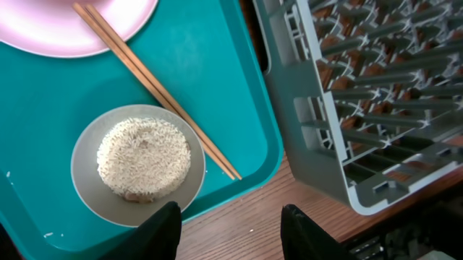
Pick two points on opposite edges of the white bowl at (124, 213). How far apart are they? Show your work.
Actual size ≈ 12.0 cm
Edge pixels: (74, 185), (199, 142)
Size in pixels = √((199 − 74)² + (185 − 142)²) = 132 px
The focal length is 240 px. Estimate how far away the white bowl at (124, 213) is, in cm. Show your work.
Depth = focal length × actual size ÷ size in pixels = 240 × 12.0 ÷ 132 = 21.8 cm
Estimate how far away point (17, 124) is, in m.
0.231
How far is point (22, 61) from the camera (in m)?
0.224
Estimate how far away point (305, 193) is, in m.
0.328
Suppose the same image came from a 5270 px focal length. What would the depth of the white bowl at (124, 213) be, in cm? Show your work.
Depth = focal length × actual size ÷ size in pixels = 5270 × 12.0 ÷ 132 = 479.1 cm
